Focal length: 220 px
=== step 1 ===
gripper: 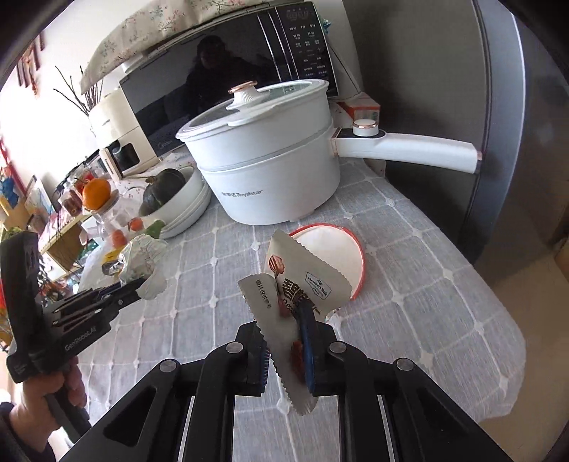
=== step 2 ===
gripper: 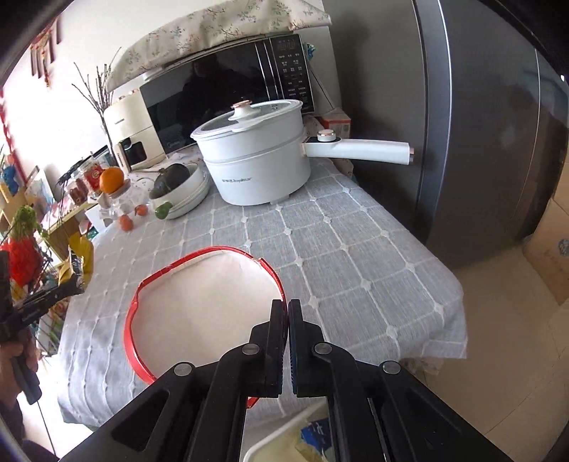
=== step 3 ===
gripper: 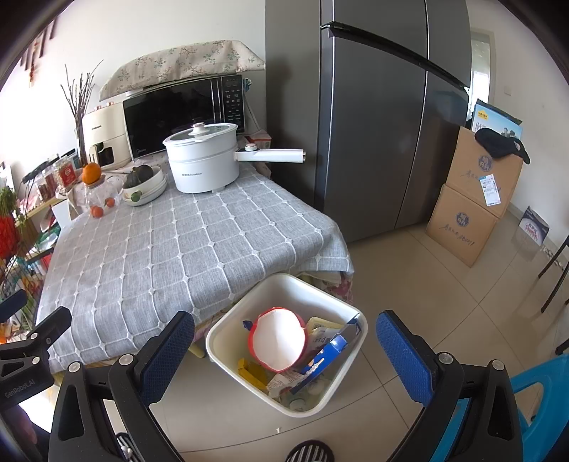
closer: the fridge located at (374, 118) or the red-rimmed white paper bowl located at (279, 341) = the red-rimmed white paper bowl
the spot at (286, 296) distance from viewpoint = 459 mm
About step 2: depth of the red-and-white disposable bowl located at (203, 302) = 147 mm
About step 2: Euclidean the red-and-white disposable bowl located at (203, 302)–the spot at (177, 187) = 421 mm
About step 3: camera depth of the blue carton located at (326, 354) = 302 mm
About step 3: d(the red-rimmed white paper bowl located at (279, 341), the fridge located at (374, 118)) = 659 mm
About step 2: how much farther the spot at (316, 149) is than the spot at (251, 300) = 235 mm
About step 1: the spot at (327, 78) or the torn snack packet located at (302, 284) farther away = the spot at (327, 78)
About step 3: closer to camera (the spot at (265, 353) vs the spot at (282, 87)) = the spot at (265, 353)
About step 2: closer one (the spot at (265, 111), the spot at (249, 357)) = the spot at (249, 357)
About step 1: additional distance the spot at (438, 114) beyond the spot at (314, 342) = 201 mm
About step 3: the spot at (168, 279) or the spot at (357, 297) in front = the spot at (168, 279)
